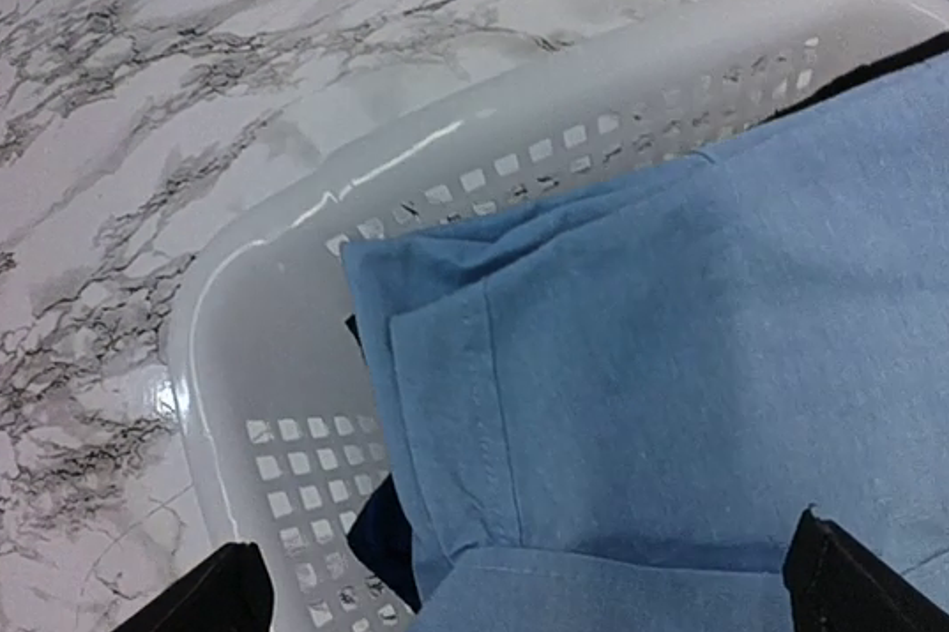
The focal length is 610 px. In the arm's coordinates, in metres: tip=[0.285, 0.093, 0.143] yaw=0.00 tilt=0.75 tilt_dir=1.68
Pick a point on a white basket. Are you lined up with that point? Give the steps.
White basket: at (283, 440)
Going straight down, the gripper lands at: (537, 539)
Gap right in the picture: about -0.071 m
Gap up in the picture: about 0.025 m
Picture right, in the arm's axes = (cos(yaw), sin(yaw)) = (cos(0.00), sin(0.00)) = (1.000, 0.000)
Picture up, in the arm's axes = (-sin(yaw), cos(yaw)) = (0.000, 1.000)
Move = gap right * picture right + gap up * picture up = -0.071 * (1.000, 0.000) + 0.025 * (0.000, 1.000) = (-0.071, 0.025) m
New position = tip + move = (0.285, 0.093) + (-0.071, 0.025) = (0.214, 0.118) m
Length of the move = sqrt((-0.071)^2 + 0.025^2) = 0.075 m
Lined up (within 0.02 m)? 0.075 >= 0.02, so no
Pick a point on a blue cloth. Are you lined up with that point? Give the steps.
Blue cloth: at (826, 311)
Going straight down, the gripper lands at: (537, 539)
Gap right in the picture: about 0.075 m
Gap up in the picture: about 0.053 m
Picture right, in the arm's axes = (cos(yaw), sin(yaw)) = (cos(0.00), sin(0.00)) = (1.000, 0.000)
Picture up, in the arm's axes = (-sin(yaw), cos(yaw)) = (0.000, 1.000)
Move = gap right * picture right + gap up * picture up = 0.075 * (1.000, 0.000) + 0.053 * (0.000, 1.000) = (0.075, 0.053) m
New position = tip + move = (0.285, 0.093) + (0.075, 0.053) = (0.360, 0.146) m
Length of the move = sqrt(0.075^2 + 0.053^2) = 0.092 m
Lined up (within 0.02 m)? 0.092 >= 0.02, so no
